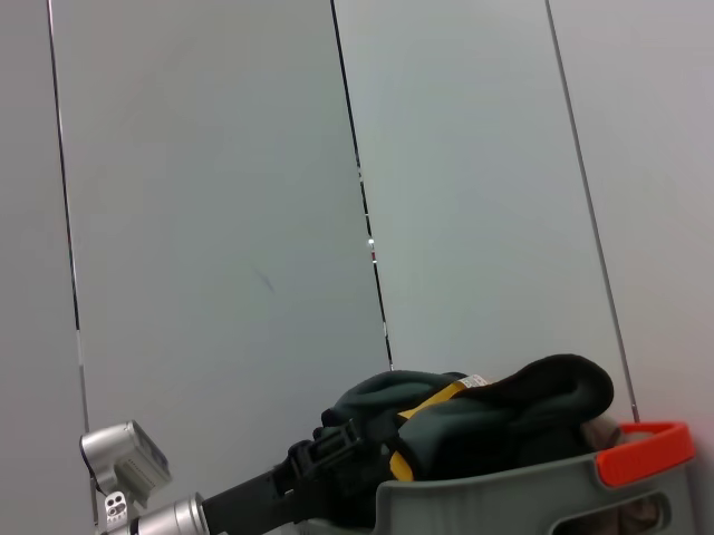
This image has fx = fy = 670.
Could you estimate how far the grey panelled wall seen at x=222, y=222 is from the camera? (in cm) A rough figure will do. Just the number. 94
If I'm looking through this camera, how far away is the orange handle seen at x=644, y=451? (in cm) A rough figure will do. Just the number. 49
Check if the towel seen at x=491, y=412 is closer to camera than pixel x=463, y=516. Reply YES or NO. NO
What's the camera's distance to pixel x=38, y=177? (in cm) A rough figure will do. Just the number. 84
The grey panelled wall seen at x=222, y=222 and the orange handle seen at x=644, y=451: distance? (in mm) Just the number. 631
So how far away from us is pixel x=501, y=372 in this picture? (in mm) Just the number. 768
